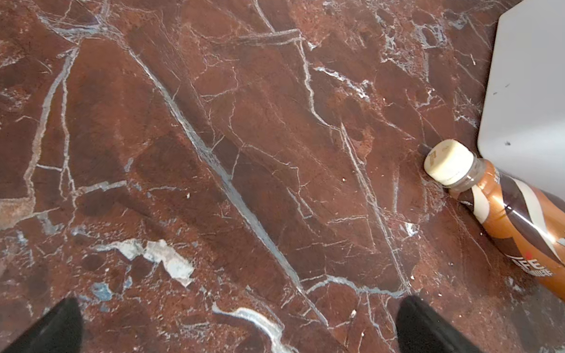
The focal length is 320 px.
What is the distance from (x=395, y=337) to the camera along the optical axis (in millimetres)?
245

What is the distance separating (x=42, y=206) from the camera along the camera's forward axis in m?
0.158

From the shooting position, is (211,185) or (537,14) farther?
(537,14)

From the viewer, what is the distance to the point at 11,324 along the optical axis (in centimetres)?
14.6

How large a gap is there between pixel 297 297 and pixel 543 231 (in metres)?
0.187

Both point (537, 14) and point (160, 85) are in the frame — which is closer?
point (160, 85)

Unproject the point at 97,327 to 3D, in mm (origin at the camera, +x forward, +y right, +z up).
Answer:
(162, -95, -72)

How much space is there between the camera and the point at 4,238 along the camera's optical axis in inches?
5.84

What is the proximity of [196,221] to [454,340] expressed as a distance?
5.65 inches

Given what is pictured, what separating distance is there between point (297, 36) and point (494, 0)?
294 millimetres

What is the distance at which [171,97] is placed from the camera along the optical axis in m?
0.199

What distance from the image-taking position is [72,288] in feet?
0.523

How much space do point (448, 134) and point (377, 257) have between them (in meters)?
0.139

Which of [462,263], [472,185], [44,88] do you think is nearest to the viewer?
[44,88]

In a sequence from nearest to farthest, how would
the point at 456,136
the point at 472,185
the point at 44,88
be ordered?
the point at 44,88 → the point at 472,185 → the point at 456,136

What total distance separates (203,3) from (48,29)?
10.6 centimetres

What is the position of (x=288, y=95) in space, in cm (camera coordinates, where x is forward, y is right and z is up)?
(24.2, 0.4, 5.9)

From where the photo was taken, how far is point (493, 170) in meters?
0.269

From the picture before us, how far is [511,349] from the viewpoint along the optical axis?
0.964 feet

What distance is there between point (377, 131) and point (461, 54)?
0.155 meters

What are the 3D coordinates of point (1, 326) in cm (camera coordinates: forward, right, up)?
(14.4, -13.3, -6.6)

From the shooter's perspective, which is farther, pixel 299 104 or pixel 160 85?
pixel 299 104

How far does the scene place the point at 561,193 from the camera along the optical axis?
12.46 inches
